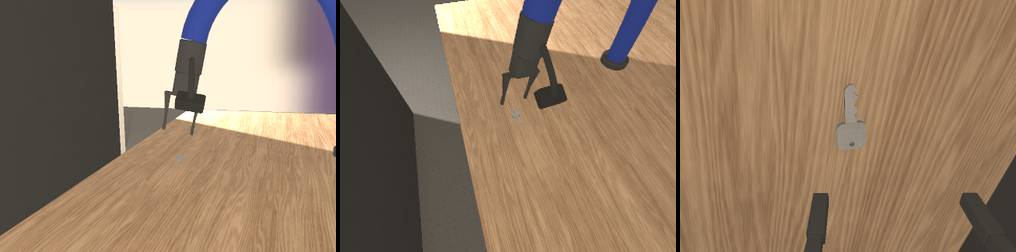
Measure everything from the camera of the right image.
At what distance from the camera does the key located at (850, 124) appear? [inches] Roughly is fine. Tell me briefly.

The distance from the camera to the key located at (850, 124) is 6 in.

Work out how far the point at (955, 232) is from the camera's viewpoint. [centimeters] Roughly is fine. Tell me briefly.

The point at (955, 232) sits 24 cm from the camera.

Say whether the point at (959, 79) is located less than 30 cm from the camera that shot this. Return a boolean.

true

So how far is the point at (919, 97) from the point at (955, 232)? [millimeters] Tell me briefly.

distance from the point at (919, 97) to the point at (955, 232) is roughly 170 mm

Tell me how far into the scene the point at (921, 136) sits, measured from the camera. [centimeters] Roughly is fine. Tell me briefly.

The point at (921, 136) is at a depth of 18 cm.

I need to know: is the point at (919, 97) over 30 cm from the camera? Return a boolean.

false

